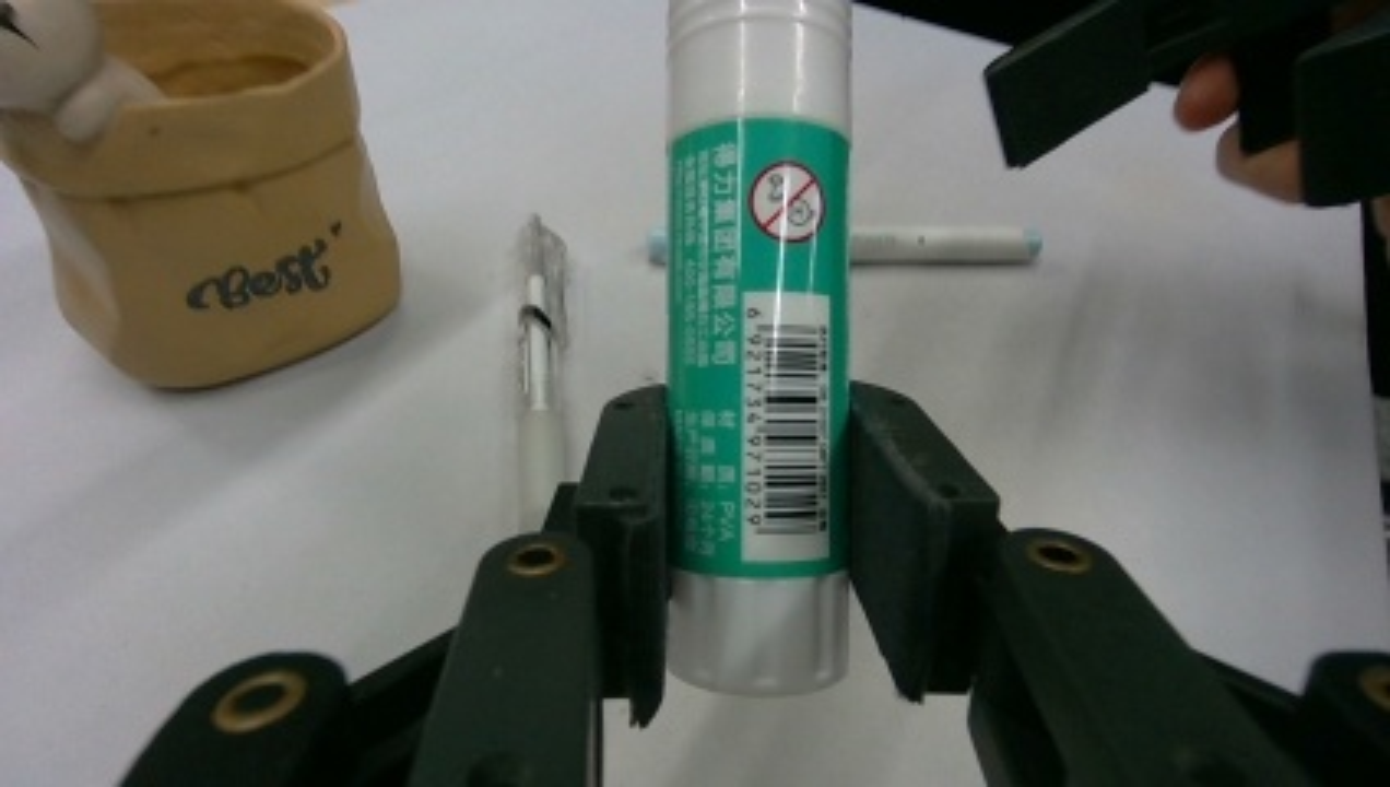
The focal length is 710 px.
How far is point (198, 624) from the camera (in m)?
0.150
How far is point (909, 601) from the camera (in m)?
0.071
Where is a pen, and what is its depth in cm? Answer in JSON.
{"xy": [988, 244], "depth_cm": 26.3}
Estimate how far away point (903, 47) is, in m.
0.423
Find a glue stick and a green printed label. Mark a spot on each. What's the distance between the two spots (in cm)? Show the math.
Glue stick: at (755, 50), depth ≈ 8.0 cm
Green printed label: at (758, 168), depth ≈ 8.0 cm
Gap across the image ≈ 1.3 cm
Depth gap = 8.0 − 8.0 = 0.0 cm
Straight-line distance = √(gap across the image² + depth gap²) = √(1.3² + 0.0²) = 1.3 cm
